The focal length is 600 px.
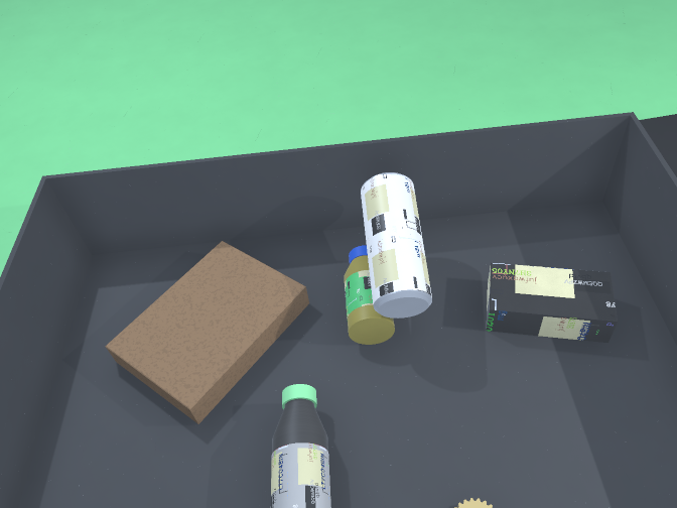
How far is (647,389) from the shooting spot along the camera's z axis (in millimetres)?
522

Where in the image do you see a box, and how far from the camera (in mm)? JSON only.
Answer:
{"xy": [209, 329], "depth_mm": 573}

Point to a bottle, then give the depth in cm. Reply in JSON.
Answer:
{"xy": [362, 302], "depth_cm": 55.9}

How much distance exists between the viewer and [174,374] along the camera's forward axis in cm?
54.3

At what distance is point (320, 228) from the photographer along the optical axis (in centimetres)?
68.4

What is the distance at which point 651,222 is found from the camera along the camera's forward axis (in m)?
0.571

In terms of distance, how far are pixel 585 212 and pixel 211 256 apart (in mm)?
418

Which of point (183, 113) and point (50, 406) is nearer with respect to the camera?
point (50, 406)

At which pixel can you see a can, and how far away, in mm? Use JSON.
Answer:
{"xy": [395, 246], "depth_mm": 533}

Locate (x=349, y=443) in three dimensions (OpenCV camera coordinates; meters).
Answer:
(0.009, 0.164, 0.515)

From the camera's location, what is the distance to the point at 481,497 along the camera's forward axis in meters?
0.475

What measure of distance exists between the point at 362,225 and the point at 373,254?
0.474ft

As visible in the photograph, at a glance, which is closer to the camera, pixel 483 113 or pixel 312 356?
pixel 312 356

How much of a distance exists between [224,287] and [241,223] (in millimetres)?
95

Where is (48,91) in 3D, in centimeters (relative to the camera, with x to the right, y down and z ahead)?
(-45.9, -25.8, 95.1)

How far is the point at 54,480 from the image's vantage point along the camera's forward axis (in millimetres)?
518

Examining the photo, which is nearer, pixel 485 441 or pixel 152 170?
pixel 485 441

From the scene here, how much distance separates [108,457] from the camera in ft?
1.731

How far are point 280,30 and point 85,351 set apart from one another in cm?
64.6

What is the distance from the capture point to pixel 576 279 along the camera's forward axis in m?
0.563
